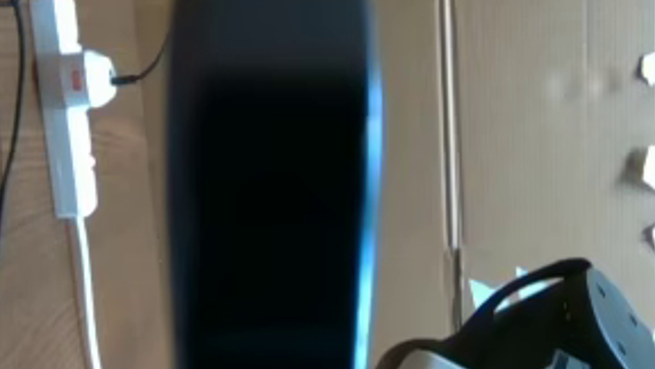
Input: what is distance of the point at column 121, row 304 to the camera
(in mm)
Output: 856 millimetres
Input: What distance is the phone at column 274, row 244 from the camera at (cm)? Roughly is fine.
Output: 5 centimetres
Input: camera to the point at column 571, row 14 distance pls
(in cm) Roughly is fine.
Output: 106 centimetres
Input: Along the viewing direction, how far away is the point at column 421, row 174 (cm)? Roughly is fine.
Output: 108 centimetres
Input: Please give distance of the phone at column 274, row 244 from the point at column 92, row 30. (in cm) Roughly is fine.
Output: 83 centimetres
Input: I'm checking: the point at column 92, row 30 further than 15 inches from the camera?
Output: Yes
